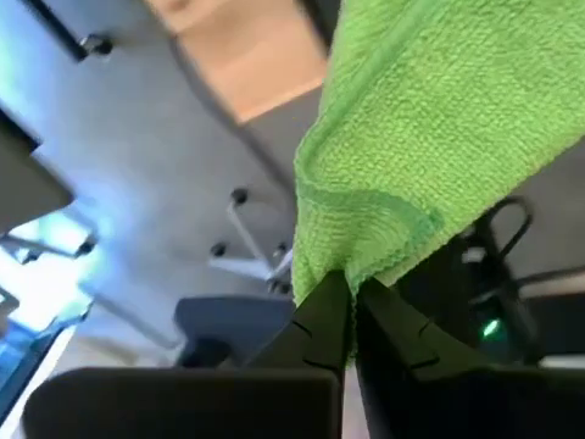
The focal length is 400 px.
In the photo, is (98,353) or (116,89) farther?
(98,353)

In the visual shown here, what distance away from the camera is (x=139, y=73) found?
1270 mm

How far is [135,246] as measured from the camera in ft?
6.583

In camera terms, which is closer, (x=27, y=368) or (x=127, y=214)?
(x=127, y=214)

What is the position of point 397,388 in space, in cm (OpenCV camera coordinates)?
(1.7, 2.7, 6.2)

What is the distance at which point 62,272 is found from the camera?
2.351 metres

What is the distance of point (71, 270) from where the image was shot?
2.310 meters

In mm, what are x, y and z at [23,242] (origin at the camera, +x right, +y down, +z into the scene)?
(-1410, 119, 2139)

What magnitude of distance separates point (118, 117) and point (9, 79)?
0.376 m

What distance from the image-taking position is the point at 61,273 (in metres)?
2.366

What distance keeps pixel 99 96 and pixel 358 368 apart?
1.516 m

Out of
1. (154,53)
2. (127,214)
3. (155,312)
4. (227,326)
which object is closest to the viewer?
(154,53)

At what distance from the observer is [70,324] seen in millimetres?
2885

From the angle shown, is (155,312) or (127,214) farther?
(155,312)

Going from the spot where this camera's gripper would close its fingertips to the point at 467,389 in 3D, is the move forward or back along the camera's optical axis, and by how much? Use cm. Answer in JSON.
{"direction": "back", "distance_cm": 6.8}

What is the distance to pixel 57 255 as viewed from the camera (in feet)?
7.268

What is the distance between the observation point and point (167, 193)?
1662mm

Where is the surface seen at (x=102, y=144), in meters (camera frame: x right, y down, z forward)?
(-0.717, -0.284, 1.536)

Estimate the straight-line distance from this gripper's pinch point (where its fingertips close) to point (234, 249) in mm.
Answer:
1752

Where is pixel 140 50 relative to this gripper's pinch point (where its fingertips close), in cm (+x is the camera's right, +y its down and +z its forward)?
(-47.0, -52.6, 110.0)

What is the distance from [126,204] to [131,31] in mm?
810

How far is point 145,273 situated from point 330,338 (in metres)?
2.268

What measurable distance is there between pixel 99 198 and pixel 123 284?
70.7cm

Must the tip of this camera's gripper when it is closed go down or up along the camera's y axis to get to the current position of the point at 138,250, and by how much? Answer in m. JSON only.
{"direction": "down", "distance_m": 0.136}

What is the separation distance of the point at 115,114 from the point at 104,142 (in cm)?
16.3

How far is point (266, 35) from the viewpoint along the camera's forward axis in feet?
1.125

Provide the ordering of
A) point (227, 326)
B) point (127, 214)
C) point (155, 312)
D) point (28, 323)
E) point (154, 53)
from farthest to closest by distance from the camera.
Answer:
point (28, 323), point (155, 312), point (127, 214), point (227, 326), point (154, 53)
